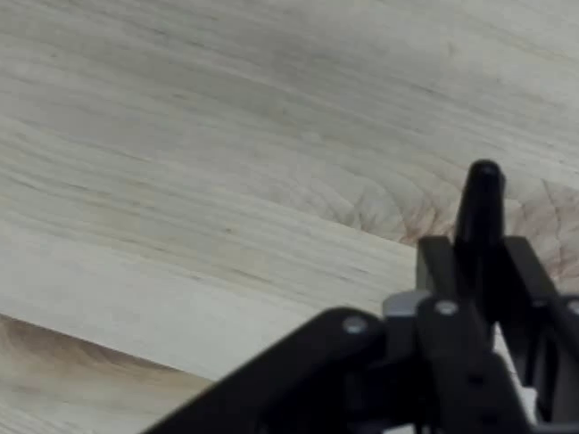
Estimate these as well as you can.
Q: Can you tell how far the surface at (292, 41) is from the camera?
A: About 24.2 cm.
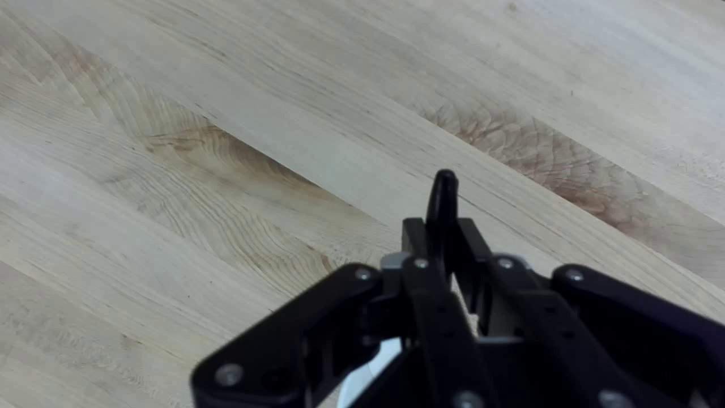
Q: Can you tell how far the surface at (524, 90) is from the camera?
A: About 31.4 cm.
